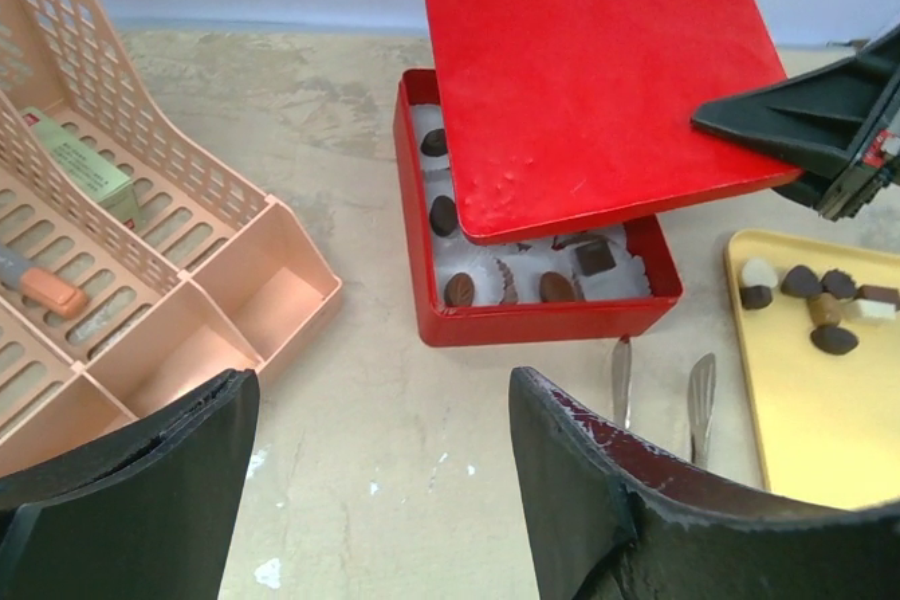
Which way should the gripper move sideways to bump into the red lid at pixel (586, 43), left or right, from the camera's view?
Right
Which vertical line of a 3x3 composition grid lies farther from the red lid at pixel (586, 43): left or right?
Left
